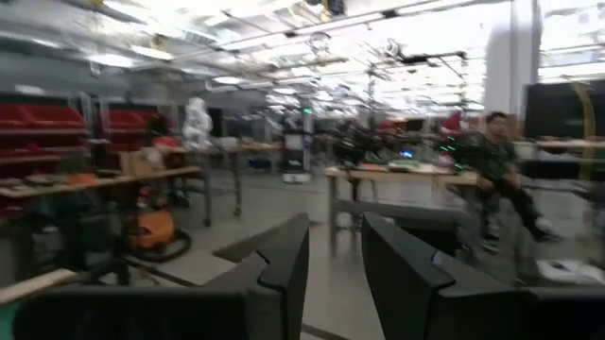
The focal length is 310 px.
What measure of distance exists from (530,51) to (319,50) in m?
3.116

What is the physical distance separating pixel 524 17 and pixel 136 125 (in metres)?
4.908

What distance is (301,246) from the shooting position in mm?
79

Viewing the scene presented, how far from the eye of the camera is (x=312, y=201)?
4.878 metres

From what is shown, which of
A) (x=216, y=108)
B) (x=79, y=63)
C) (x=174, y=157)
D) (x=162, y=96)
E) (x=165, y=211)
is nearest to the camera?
(x=165, y=211)

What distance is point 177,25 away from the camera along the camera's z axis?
438.9cm

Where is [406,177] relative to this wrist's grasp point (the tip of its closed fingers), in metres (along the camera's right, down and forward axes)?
(0.814, 0.019, 2.354)

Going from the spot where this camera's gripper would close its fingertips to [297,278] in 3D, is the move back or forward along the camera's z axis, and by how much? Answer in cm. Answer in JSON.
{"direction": "back", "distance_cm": 3.5}

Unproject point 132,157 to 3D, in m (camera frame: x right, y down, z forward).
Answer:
(-1.647, -0.146, 2.929)

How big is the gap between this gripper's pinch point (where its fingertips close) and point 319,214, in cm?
414.4

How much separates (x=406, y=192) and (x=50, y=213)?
3.232 m

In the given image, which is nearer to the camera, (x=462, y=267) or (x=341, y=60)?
(x=462, y=267)

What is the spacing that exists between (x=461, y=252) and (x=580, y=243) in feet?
5.049

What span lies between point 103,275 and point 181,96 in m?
5.466

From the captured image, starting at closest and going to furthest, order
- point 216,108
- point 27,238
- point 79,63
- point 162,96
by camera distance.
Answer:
point 27,238, point 79,63, point 162,96, point 216,108

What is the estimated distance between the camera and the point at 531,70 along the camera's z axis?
3414 mm

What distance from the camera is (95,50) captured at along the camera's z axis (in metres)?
4.480

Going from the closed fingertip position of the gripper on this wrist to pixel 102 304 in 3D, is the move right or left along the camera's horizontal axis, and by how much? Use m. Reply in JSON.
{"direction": "left", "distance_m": 0.034}

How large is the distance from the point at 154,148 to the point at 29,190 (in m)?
1.087

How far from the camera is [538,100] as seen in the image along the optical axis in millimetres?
2091

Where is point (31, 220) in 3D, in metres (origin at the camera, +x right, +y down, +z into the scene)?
(-2.229, 0.395, 2.477)

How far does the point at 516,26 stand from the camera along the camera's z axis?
344.6 cm

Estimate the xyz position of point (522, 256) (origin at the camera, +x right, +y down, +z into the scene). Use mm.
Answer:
(1778, 684, 2462)

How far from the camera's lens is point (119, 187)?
307.5cm

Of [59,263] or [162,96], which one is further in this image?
[162,96]

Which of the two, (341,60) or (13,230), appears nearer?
(13,230)

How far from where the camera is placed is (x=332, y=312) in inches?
79.99
